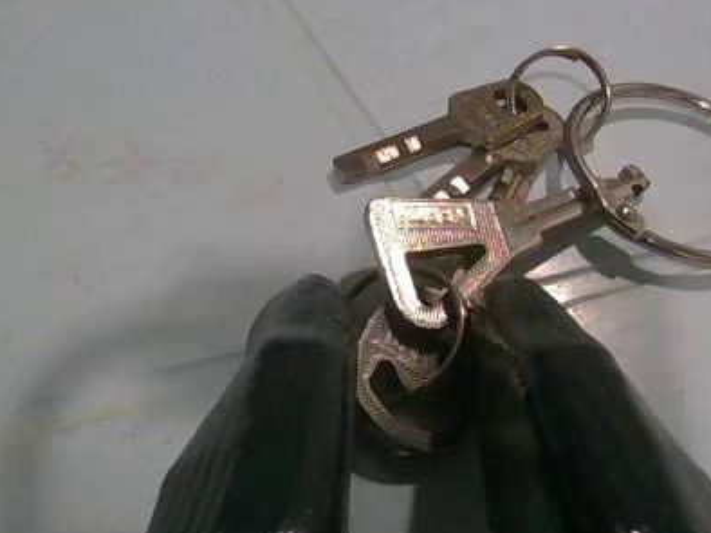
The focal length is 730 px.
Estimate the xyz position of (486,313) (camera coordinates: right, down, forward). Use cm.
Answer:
(1.8, 0.6, 10.1)

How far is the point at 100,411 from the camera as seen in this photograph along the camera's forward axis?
9.9 centimetres

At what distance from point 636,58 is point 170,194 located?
0.307 feet

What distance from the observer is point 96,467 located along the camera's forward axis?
9.5 cm

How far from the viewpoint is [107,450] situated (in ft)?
0.315

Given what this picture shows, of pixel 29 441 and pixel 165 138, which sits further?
pixel 165 138

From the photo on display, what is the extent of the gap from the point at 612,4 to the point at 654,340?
0.084 m

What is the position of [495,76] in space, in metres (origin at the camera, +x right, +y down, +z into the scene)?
(0.027, -0.036, 0.141)

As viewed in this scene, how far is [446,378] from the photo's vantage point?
0.348 feet

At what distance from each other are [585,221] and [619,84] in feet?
0.123

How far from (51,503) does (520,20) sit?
0.124 metres

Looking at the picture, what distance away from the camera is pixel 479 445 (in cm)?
10.2

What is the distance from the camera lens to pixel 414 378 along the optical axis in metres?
0.106

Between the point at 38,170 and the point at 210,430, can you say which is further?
the point at 38,170

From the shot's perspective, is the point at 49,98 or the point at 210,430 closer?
the point at 210,430

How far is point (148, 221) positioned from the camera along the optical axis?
0.392 feet

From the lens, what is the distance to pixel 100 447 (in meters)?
0.096

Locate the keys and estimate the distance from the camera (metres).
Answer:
(488, 226), 0.123 metres
